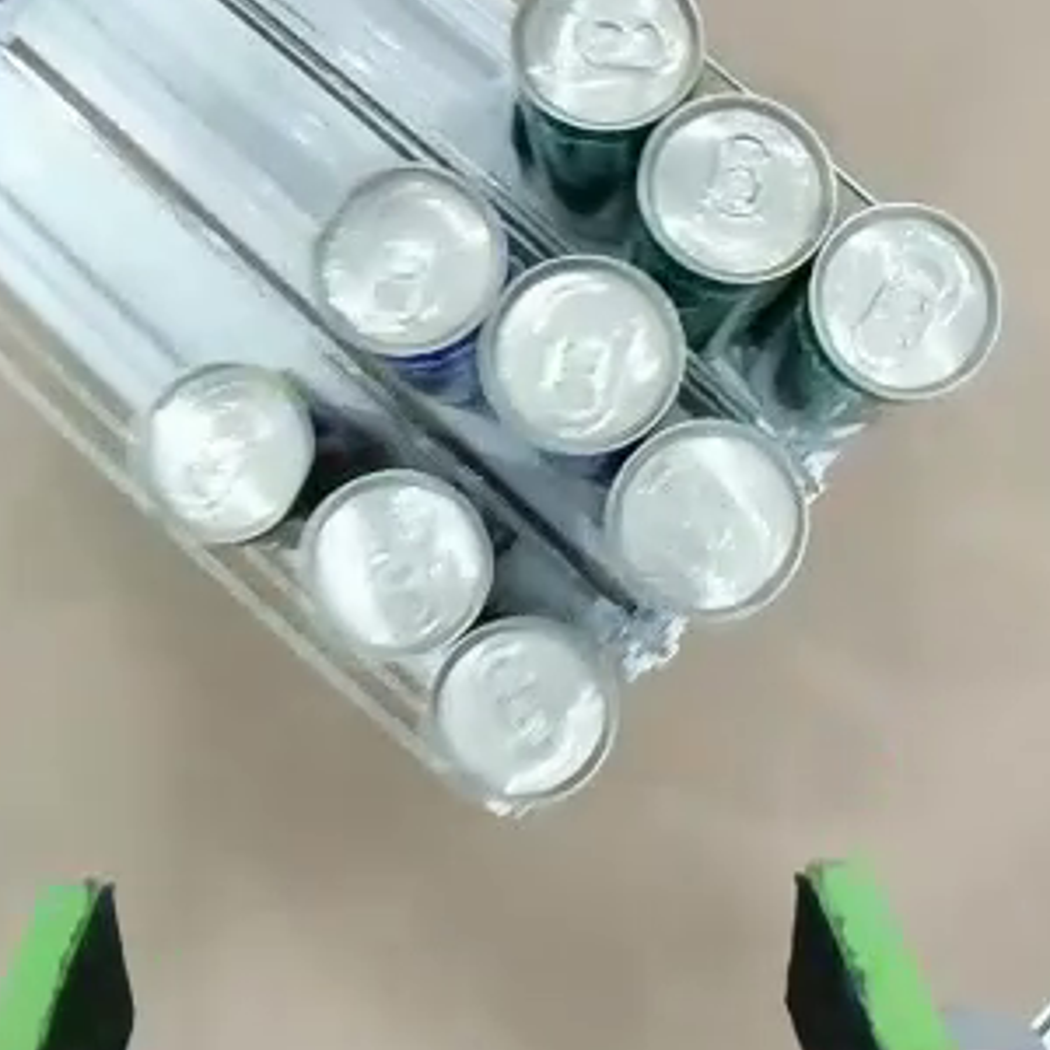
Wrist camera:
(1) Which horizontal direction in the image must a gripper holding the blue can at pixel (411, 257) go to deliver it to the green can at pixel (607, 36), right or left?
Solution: right
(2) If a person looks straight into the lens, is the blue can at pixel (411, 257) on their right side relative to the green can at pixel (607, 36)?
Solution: yes
